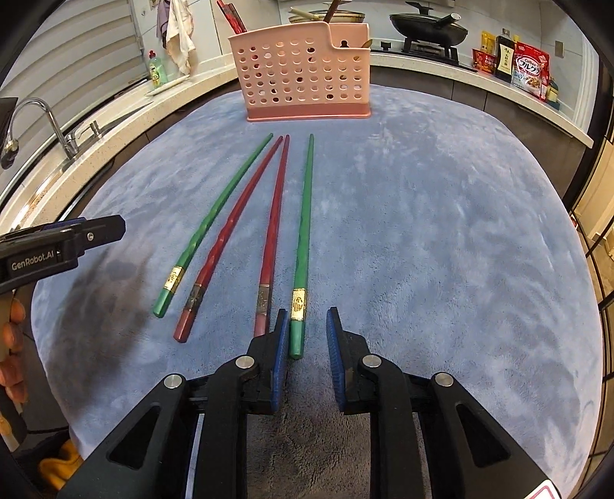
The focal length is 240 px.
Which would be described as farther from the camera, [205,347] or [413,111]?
[413,111]

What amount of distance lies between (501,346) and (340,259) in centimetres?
12.2

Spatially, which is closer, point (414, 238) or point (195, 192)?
point (414, 238)

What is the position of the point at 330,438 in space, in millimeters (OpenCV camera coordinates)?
(11, 88, 91)

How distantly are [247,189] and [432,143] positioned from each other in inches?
8.66

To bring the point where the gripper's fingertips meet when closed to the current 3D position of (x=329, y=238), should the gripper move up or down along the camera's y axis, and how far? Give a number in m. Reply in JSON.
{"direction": "up", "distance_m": 0.050}

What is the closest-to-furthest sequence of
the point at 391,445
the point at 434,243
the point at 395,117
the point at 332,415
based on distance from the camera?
the point at 391,445 < the point at 332,415 < the point at 434,243 < the point at 395,117

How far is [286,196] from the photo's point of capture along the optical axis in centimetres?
19.4

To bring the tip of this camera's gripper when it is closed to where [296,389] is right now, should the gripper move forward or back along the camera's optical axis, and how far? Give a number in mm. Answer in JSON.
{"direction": "back", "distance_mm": 21}

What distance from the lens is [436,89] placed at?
52.8 cm

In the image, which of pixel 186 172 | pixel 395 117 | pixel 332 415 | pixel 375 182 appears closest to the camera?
pixel 332 415

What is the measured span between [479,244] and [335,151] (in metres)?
0.166

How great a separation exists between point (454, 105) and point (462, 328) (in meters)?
0.469

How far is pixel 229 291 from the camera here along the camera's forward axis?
5.71 inches

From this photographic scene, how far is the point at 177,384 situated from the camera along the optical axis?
6.2 cm

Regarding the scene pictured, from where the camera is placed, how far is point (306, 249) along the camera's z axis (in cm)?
15.6

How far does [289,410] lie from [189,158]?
0.300 m

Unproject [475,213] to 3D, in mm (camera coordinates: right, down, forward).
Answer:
(142, -37, 164)

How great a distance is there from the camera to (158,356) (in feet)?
0.397

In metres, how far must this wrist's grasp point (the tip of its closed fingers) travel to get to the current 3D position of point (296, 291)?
0.020

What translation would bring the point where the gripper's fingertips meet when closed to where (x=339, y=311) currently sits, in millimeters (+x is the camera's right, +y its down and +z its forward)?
(17, -6, 3)

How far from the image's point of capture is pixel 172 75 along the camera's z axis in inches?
27.61

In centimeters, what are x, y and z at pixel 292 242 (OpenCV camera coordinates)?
(-1.1, -1.0, 16.4)

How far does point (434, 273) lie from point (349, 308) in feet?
0.203

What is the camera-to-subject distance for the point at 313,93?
0.265 meters

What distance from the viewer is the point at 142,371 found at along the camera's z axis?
0.114 meters

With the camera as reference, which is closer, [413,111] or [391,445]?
[391,445]
